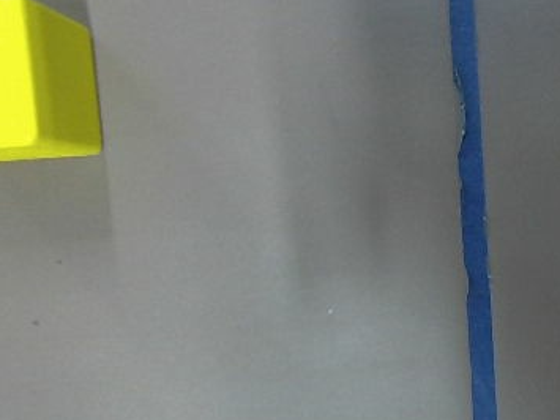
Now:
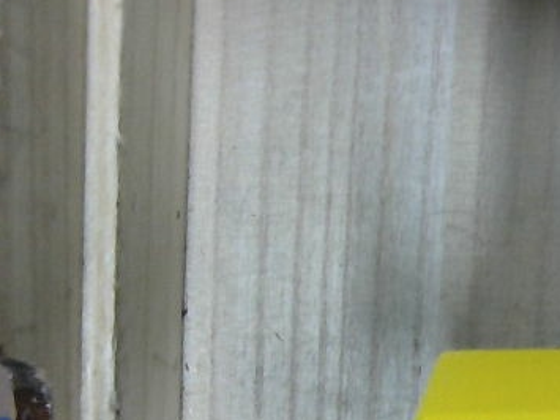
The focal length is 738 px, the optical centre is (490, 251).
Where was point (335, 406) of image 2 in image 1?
out of view
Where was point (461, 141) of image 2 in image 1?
out of view
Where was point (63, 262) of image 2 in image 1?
out of view
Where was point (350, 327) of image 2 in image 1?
out of view
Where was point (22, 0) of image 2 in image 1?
out of view
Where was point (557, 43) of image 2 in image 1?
out of view
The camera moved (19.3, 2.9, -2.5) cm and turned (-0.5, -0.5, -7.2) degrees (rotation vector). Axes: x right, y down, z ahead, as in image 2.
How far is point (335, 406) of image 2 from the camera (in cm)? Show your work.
Same point in image 1: out of view, so can't triangulate
Depth by eye ≈ 21.9 cm
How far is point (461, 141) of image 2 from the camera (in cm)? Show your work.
Same point in image 1: out of view, so can't triangulate
Depth by eye ≈ 21.1 cm
